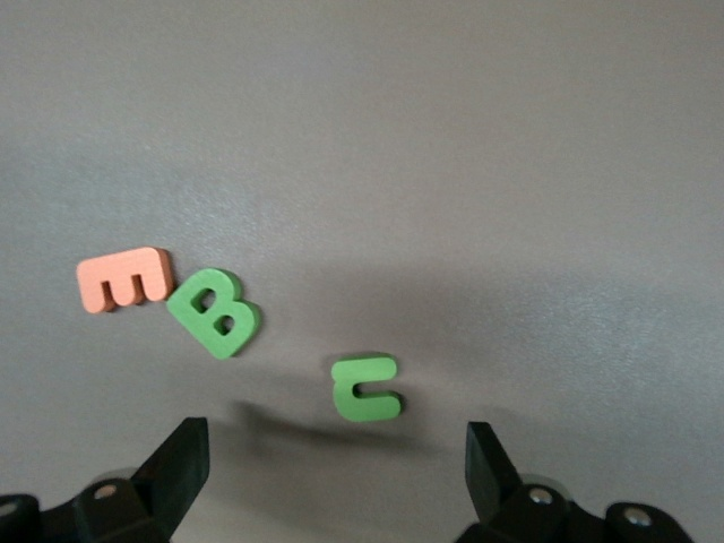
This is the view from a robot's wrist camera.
Q: Point (x=460, y=391) is how far from the camera?
A: 17.1 centimetres
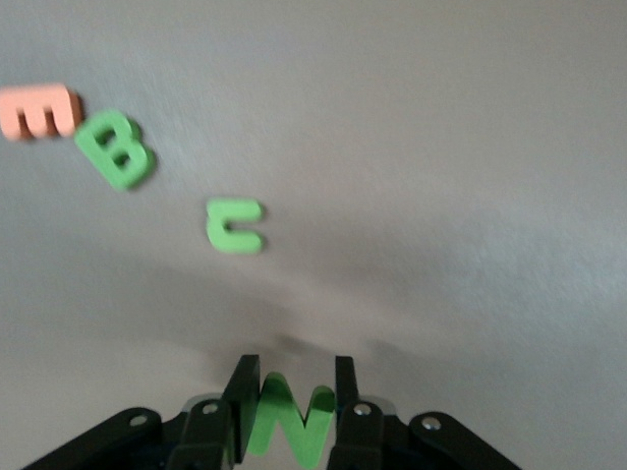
Q: Point (x=216, y=370) is how far from the camera?
A: 19.5 centimetres
